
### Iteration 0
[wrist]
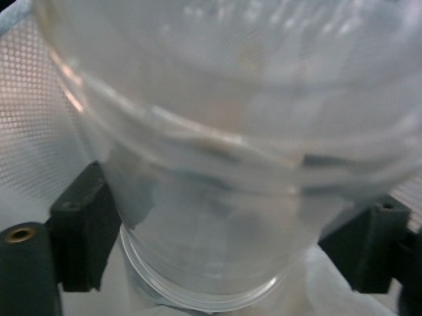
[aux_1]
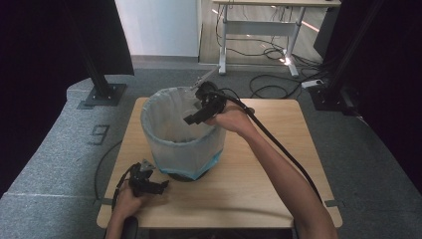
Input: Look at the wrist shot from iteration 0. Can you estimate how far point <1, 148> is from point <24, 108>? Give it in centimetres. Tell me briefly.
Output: The actual distance between point <24, 108> and point <1, 148> is close to 2.6 cm.
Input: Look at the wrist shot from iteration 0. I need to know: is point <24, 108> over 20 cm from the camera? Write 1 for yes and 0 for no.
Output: 0

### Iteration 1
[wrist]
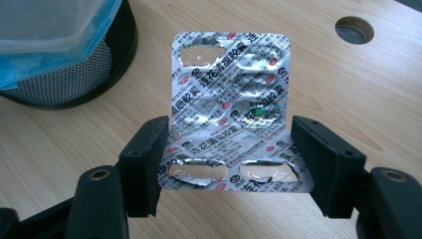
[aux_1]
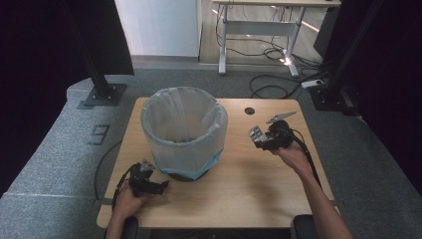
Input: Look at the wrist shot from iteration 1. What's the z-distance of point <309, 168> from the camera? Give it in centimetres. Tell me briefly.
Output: The range from the camera to point <309, 168> is 7.9 cm.
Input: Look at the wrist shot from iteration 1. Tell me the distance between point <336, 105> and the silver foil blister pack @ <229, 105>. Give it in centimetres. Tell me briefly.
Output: Point <336, 105> and the silver foil blister pack @ <229, 105> sit about 20.2 cm from each other.
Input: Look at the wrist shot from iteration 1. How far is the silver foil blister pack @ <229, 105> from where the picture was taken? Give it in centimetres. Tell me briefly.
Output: The camera sees the silver foil blister pack @ <229, 105> at a depth of 9.4 cm.
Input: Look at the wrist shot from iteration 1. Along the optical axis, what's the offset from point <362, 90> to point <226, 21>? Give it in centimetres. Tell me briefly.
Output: The front-to-back separation from point <362, 90> back to point <226, 21> is 4.7 cm.
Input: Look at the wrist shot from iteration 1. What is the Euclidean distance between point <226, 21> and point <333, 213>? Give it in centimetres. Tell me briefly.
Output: The distance from point <226, 21> to point <333, 213> is 28.3 cm.
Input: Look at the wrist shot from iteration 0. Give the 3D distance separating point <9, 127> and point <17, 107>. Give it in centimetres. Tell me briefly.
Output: The 3D distance between point <9, 127> and point <17, 107> comes to 1.2 cm.
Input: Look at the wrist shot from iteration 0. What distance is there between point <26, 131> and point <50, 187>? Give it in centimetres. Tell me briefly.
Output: distance from point <26, 131> to point <50, 187> is roughly 4.1 cm
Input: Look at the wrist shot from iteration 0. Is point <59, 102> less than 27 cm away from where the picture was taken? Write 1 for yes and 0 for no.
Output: 1
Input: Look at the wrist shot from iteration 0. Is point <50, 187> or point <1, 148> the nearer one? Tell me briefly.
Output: Of point <50, 187> and point <1, 148>, the camera is closer to point <1, 148>.
